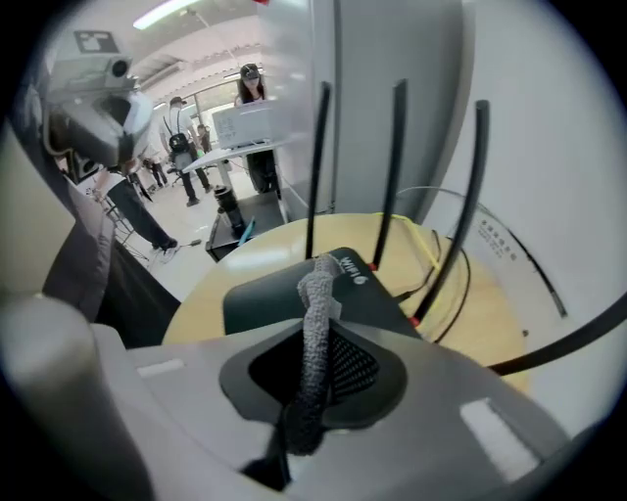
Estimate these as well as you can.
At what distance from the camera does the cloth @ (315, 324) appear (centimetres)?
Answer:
8.6 centimetres
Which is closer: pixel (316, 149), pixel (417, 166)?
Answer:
pixel (316, 149)
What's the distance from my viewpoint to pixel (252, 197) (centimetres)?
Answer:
85.5 centimetres
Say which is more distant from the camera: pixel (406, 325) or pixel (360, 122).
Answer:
pixel (360, 122)
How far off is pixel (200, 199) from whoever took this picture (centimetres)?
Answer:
214.2 centimetres
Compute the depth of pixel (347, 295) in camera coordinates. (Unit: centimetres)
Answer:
14.7 centimetres
